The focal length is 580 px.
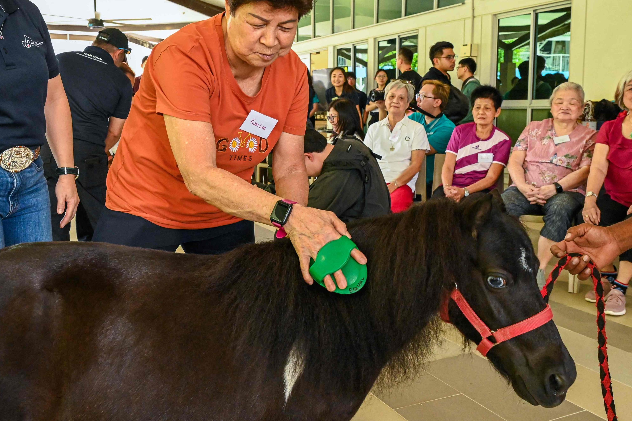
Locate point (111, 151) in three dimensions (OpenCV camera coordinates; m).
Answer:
(-2.43, -0.71, 6.94)

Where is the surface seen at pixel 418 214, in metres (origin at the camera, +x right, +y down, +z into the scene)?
(0.23, 0.01, 1.33)

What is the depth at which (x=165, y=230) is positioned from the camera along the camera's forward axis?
1722 mm

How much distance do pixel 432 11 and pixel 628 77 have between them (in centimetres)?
667

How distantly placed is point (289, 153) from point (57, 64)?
83 cm

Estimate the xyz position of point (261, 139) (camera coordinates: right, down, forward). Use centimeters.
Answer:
(-16, -21, 168)

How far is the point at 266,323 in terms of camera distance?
1277mm

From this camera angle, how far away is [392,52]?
11.5 metres

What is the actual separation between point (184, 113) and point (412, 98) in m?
4.50

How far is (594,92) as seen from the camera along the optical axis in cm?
751

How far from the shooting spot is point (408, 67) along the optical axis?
7574 mm

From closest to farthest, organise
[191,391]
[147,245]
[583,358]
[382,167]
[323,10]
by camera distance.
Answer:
[191,391] < [147,245] < [583,358] < [382,167] < [323,10]

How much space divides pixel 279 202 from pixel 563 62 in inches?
308

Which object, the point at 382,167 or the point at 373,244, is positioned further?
the point at 382,167

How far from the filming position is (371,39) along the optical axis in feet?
39.1

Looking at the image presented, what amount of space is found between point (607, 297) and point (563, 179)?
2.90ft

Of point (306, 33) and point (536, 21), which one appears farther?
point (306, 33)

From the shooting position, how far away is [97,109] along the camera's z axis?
371cm

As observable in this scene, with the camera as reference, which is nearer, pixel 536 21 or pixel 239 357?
pixel 239 357

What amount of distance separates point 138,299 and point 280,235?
1.11 ft

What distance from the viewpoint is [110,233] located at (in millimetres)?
1726

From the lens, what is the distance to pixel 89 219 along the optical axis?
382cm

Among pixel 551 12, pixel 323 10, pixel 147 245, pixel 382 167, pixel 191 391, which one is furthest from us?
pixel 323 10
